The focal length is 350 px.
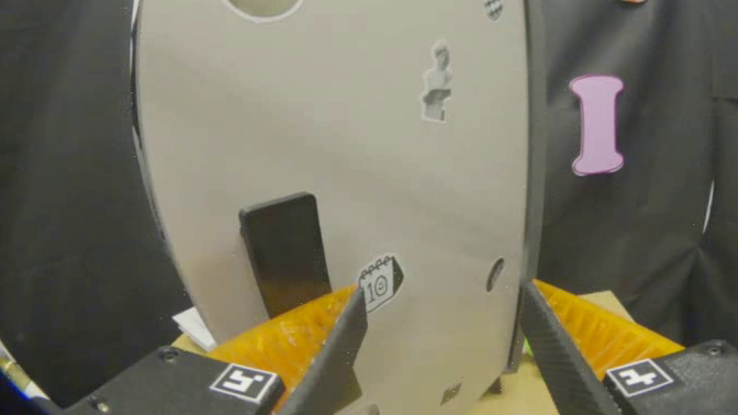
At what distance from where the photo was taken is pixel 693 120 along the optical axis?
2.248 feet

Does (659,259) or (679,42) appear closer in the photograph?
(679,42)

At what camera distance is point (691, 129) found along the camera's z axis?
0.698m

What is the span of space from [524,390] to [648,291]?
28.53 inches

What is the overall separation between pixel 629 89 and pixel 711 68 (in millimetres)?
348

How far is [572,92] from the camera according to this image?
2.560ft

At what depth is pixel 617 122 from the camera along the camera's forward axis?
77.3 centimetres

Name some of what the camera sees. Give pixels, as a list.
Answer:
- black rectangular handle [283, 251]

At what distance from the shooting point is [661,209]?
813 mm

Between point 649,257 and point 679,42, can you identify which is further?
point 649,257

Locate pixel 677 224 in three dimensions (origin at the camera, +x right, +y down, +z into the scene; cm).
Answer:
(95.7, 11.7, 80.8)

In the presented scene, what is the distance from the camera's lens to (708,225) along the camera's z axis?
0.762 meters

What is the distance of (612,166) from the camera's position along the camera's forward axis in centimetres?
82.2

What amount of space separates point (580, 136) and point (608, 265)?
0.492m

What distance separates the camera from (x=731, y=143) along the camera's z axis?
24.06 inches

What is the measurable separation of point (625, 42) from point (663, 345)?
1.021 m

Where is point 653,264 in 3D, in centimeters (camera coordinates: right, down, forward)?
(90.7, 26.7, 87.2)
